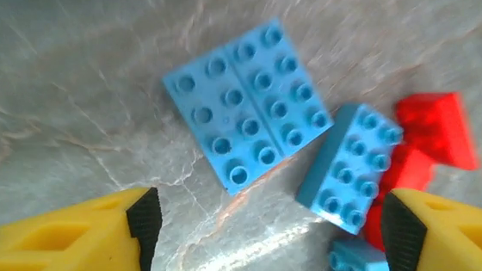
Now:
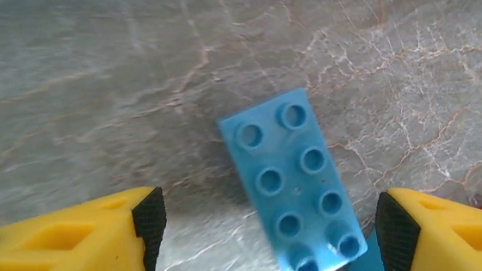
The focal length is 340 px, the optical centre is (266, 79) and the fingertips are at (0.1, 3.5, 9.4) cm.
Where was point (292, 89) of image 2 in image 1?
[266, 25]
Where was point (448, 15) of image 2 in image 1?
out of view
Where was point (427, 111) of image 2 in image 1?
[361, 35]
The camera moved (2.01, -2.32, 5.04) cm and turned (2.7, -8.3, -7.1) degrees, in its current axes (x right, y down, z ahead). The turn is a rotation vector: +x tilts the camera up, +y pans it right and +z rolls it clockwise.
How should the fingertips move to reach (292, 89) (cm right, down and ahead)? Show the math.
Same point in image 1: (266, 25)
Lens distortion: small
Corrected for the turn = (266, 25) rotated by (-2.7, 8.3, 7.1) degrees = (321, 44)
Disparity in y = 44 - 89 = -45 px
Pixels from centre = 44 - 79 = -35 px
Depth = (focal length · move down - pixels from centre · move ahead) / disparity = (340 · (-2.32) - (-35) · 5.04) / (-45) = (-788.8 - (-176.4)) / (-45) = -612.4 / (-45) = 13.6 cm
Right of the camera = (x - centre x) · depth / focal length = (292 - 266) · 13.6 / 340 = 1.0 cm
Down from the camera = (y - centre y) · depth / focal length = (89 - 79) · 13.6 / 340 = 0.4 cm
Offset = (right, down, depth) - fingertips = (1.0, 0.4, 13.6) - (0.1, 3.5, 9.4) = (0.9, -3.1, 4.2) cm
Would the fingertips close on that exact spot? no
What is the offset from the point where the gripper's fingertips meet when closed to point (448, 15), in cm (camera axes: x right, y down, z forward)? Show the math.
Same point in image 1: out of view, so can't triangulate
Depth by eye ≈ 15.7 cm
Right of the camera = (x - centre x) · depth / focal length = (448 - 266) · 15.7 / 340 = 8.4 cm
Down from the camera = (y - centre y) · depth / focal length = (15 - 79) · 15.7 / 340 = -3.0 cm
Offset = (right, down, depth) - fingertips = (8.4, -3.0, 15.7) - (0.1, 3.5, 9.4) = (8.3, -6.5, 6.3) cm
Would the fingertips close on that exact spot? no
